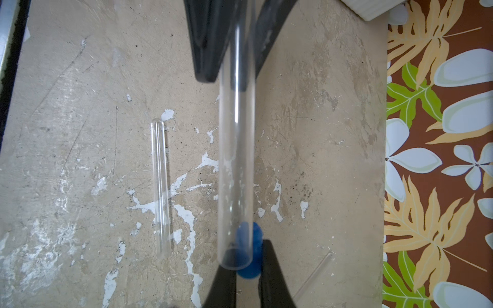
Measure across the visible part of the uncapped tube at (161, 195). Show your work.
True size ≈ 15.4 cm
Opposite edges: (156, 119), (165, 255)
Size in the image = √((165 − 156)² + (255 − 119)²) = 136 px
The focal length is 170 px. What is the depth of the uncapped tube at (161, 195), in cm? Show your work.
Distance = focal length × true size / size in the image = 170 × 15.4 / 136 = 19.2 cm
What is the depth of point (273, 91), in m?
0.30
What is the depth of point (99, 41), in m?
0.18
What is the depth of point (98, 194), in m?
0.18
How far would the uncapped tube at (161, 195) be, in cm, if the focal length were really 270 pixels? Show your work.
Distance = focal length × true size / size in the image = 270 × 15.4 / 136 = 30.6 cm
